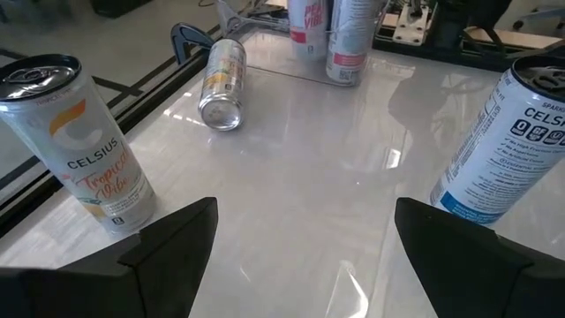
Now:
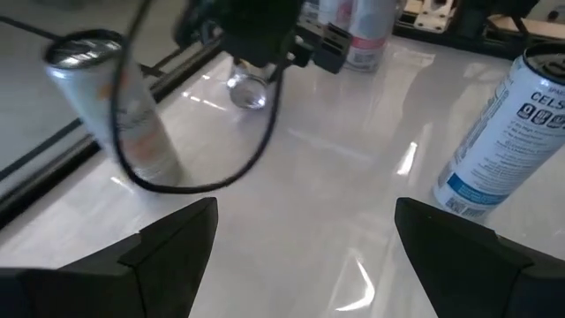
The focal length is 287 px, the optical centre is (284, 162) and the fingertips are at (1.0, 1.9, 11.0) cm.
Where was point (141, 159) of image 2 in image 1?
[109, 193]
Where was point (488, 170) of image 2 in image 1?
[483, 189]
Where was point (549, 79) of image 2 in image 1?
[541, 94]
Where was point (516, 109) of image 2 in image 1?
[509, 125]
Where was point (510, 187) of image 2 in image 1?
[506, 205]
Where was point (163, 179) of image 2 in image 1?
[135, 213]
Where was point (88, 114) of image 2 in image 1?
[43, 149]
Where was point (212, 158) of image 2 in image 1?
[187, 186]
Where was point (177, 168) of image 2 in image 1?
[150, 201]
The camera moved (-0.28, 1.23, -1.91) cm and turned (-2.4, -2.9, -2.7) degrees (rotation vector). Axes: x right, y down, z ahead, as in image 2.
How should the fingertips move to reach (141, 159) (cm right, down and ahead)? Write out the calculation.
Same point in image 1: (109, 193)
Lens distortion: small
Without the rotation = (109, 193) rotated by (2.4, 2.9, 2.7) degrees = (128, 173)
Shift in y = 173 - 159 = 14 px
Pixels from centre = 173 - 162 = 11 px
Depth = (focal length * move down - pixels from centre * move ahead) / shift = (287 * 1.23 - 11 * (-1.91)) / 14 = (353.01 - (-21.01)) / 14 = 374.02 / 14 = 26.7 cm
Right of the camera = (x - centre x) * depth / focal length = (141 - 284) * 26.7 / 287 = -13.3 cm
Down from the camera = (y - centre y) * depth / focal length = (159 - 162) * 26.7 / 287 = -0.3 cm
From the fingertips = (right, down, depth) - fingertips = (-13.3, -0.3, 26.7) - (1.0, 1.9, 11.0) = (-14.3, -2.2, 15.7) cm
Between the fingers? no
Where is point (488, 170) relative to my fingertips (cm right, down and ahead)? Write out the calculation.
Same point in image 1: (483, 189)
Lens distortion: small
Without the rotation = (483, 189) rotated by (2.4, 2.9, 2.7) degrees = (503, 188)
Shift in y = 188 - 170 = 18 px
Pixels from centre = 188 - 162 = 26 px
Depth = (focal length * move down - pixels from centre * move ahead) / shift = (287 * 1.23 - 26 * (-1.91)) / 18 = (353.01 - (-49.66)) / 18 = 402.67 / 18 = 22.4 cm
Right of the camera: about 16.1 cm
Down from the camera: about 0.7 cm
From the fingertips = (right, down, depth) - fingertips = (16.1, 0.7, 22.4) - (1.0, 1.9, 11.0) = (15.1, -1.2, 11.4) cm
Between the fingers? no
